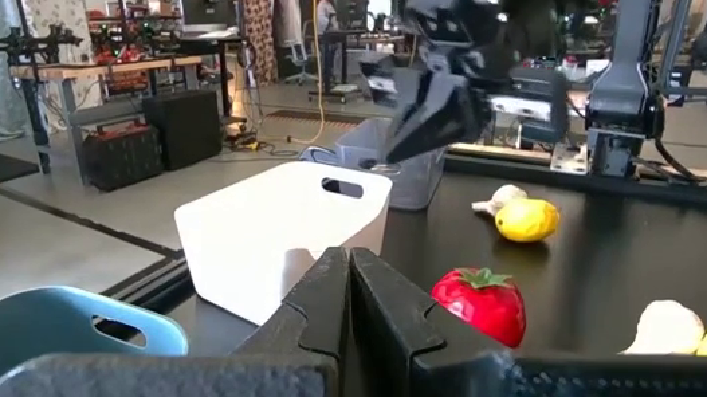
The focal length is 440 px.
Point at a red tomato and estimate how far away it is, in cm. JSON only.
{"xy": [474, 291], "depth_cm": 30.6}
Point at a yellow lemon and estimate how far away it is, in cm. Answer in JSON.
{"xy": [527, 216], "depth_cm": 47.0}
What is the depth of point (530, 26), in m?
0.36
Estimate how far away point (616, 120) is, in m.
0.60
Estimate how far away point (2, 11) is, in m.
3.85
